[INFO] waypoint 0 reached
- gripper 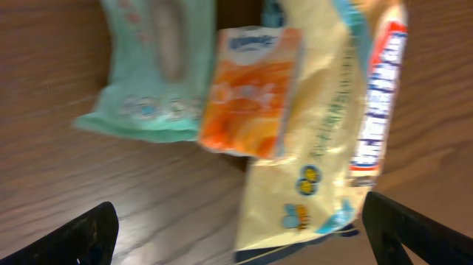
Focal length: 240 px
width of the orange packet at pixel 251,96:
4.1 cm.
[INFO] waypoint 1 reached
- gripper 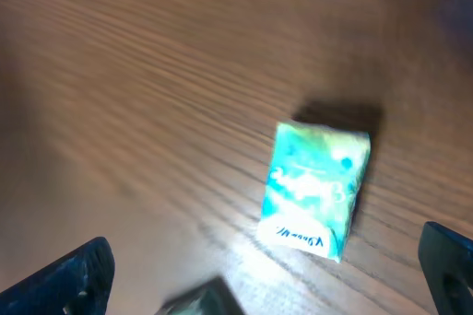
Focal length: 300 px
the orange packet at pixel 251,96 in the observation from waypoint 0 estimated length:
6.9 cm.
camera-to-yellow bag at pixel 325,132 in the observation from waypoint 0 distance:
13.5 cm.
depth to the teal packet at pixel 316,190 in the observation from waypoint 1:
16.4 cm.
